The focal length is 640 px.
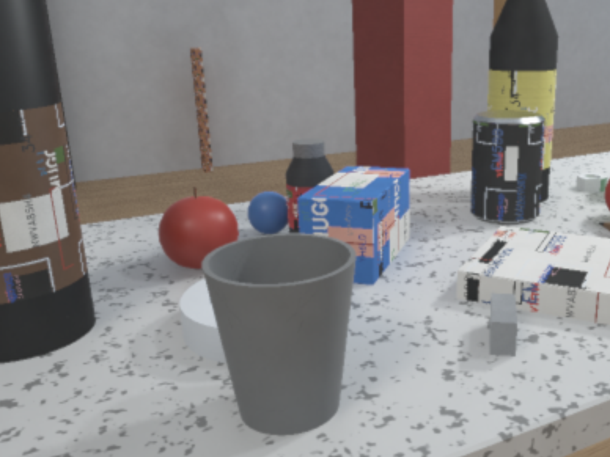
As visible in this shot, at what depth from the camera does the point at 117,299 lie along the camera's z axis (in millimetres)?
522

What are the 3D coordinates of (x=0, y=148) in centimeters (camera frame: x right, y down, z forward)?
(-17.3, -4.7, 40.0)

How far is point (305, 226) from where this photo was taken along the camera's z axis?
1.710 feet

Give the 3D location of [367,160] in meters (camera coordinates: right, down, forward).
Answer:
(0.194, -0.209, 1.975)

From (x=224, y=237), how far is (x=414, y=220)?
221 mm

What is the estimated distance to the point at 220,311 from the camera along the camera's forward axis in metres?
0.32

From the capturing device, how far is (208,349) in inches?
16.37

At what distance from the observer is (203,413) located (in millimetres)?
361

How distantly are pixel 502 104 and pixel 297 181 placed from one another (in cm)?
26.0

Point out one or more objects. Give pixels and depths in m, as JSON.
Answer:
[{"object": "bottle", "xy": [525, 44], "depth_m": 0.658}, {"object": "box", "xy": [360, 215], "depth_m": 0.500}]

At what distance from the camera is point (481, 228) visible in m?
0.64

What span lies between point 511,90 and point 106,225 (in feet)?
1.51

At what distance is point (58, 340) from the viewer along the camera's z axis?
446 mm

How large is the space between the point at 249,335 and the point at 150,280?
262 millimetres

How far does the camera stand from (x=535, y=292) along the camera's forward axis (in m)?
0.44
